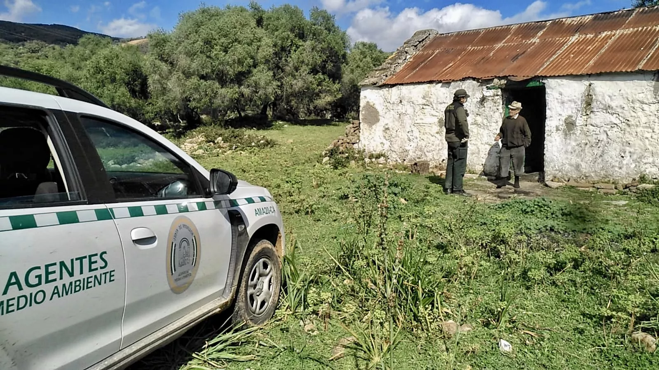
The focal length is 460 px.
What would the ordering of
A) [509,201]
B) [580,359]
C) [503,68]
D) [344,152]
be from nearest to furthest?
[580,359], [509,201], [503,68], [344,152]

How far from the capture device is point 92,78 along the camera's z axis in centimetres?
2509

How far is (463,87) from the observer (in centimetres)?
1156

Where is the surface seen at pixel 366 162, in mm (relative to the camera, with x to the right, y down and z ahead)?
(1068, -641, 13289)

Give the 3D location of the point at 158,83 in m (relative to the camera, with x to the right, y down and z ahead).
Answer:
(-8.98, -5.32, 24.22)

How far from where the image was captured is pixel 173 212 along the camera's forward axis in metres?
2.76

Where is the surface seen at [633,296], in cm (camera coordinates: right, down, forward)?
(232, 86, 352)

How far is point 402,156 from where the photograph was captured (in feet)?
42.0

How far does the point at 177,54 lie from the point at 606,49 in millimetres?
20383

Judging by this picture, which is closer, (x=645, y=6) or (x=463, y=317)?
(x=463, y=317)

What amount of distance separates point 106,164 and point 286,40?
28.2 m

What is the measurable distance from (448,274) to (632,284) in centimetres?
162

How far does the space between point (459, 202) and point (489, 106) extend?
4.03 metres

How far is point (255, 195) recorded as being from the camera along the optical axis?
3.85 meters

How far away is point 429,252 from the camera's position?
16.0 feet

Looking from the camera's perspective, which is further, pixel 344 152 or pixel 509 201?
pixel 344 152

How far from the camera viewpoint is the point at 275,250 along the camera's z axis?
4094 millimetres

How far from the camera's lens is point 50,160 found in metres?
2.32

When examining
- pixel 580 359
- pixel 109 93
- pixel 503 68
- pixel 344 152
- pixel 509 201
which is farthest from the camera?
pixel 109 93

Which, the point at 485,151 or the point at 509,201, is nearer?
the point at 509,201

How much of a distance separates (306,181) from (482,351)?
726 centimetres

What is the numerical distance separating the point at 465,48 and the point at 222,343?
1234 cm

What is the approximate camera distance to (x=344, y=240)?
5.15m
